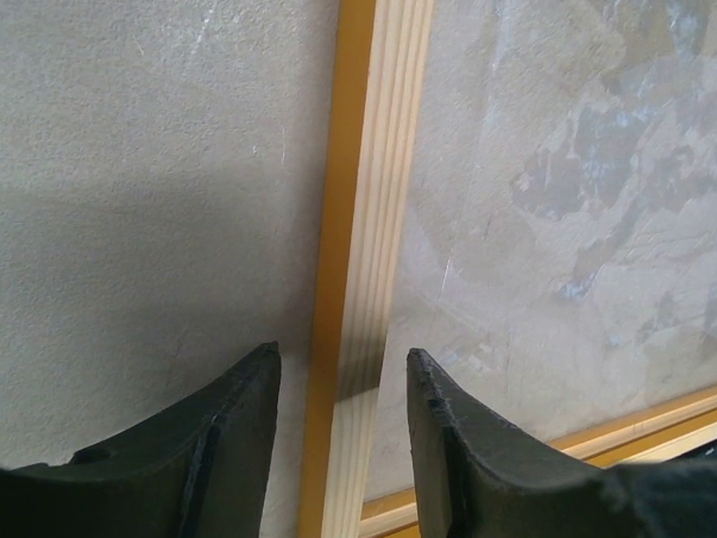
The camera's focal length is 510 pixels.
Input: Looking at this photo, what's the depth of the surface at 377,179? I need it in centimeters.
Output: roughly 13.1 cm
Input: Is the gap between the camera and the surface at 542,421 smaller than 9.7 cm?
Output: no
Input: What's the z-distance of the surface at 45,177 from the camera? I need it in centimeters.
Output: roughly 10.9 cm
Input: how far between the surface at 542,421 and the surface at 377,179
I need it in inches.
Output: roughly 6.2 in
